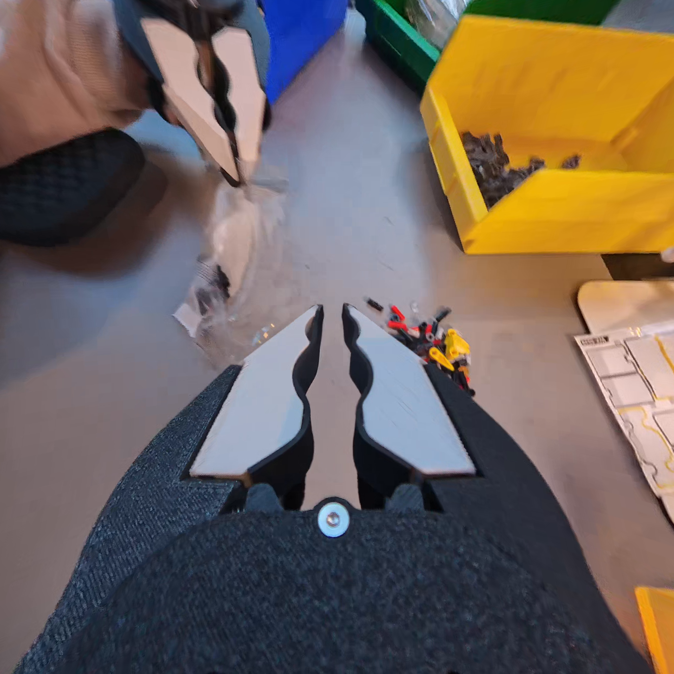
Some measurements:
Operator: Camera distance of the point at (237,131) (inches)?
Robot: About 7.1 inches from the camera.
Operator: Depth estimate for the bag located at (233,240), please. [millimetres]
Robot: Its depth is about 177 millimetres.
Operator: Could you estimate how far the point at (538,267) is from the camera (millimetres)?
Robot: The point at (538,267) sits about 290 millimetres away.
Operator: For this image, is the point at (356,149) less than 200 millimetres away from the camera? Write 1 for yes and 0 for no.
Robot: 0
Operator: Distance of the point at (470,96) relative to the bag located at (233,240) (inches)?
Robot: approx 13.3 inches
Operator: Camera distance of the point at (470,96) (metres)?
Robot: I'd estimate 0.322 metres.
